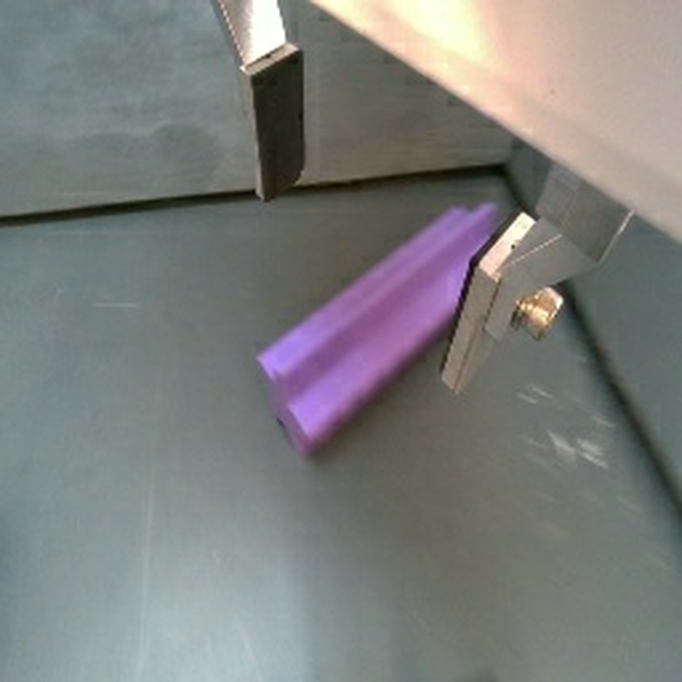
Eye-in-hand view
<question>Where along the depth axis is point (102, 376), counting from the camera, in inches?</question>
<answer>9.1in</answer>
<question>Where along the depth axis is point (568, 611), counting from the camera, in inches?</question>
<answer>7.1in</answer>
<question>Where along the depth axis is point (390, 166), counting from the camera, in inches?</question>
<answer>12.2in</answer>
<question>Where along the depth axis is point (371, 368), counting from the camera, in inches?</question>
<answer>8.0in</answer>
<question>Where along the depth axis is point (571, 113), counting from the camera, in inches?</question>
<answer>2.4in</answer>
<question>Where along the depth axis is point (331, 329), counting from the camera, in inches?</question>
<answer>7.9in</answer>
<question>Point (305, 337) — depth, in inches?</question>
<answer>8.3in</answer>
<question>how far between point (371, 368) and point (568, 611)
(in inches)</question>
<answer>4.6in</answer>
